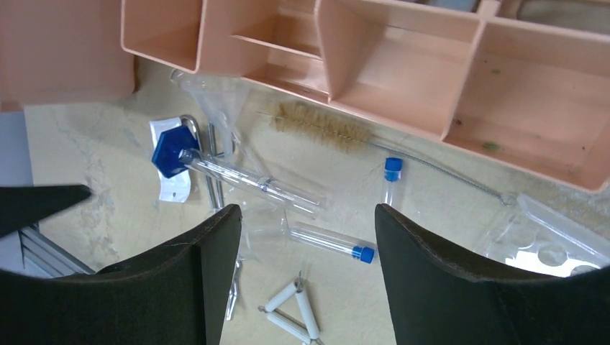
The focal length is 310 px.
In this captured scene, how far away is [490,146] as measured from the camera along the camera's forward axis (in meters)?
0.212

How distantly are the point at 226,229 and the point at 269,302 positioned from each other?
24.3cm

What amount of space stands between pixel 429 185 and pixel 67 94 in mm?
347

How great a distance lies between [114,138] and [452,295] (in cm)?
46.7

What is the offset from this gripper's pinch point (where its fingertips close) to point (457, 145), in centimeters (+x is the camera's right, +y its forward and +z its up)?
(9.2, 4.0, 3.5)

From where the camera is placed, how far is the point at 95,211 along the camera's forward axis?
0.485 meters

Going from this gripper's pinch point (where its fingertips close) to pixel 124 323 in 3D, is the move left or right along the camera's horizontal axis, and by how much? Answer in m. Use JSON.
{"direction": "left", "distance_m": 0.033}

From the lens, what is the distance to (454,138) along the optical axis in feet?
0.701

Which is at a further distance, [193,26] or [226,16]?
[193,26]

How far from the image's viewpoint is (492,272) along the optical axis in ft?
0.225

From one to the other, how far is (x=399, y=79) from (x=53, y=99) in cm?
31.6

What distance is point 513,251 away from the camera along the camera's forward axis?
22.1 centimetres

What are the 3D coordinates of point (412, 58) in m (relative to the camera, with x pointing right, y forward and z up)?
(0.066, 0.203, 0.078)

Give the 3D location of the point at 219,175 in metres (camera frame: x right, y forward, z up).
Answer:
(-0.100, 0.341, 0.003)

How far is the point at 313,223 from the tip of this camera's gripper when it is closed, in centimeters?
15.0

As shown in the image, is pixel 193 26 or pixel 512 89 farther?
pixel 193 26

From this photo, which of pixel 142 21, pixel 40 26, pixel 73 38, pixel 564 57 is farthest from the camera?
pixel 73 38

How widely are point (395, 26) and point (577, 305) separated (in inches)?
7.56

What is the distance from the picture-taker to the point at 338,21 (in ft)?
0.592

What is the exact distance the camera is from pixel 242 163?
322mm

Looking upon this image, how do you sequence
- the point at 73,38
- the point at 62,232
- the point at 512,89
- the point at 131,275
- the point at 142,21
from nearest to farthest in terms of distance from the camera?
1. the point at 131,275
2. the point at 512,89
3. the point at 142,21
4. the point at 73,38
5. the point at 62,232

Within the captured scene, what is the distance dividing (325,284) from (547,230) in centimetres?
18.8

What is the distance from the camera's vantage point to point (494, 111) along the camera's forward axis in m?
0.207

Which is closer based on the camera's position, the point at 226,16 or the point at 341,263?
the point at 226,16

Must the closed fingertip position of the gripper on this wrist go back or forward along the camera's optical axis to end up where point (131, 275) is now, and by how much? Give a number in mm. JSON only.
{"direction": "back", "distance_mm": 85}

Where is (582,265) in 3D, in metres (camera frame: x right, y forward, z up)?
(0.179, 0.203, -0.058)

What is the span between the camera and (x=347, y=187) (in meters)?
0.273
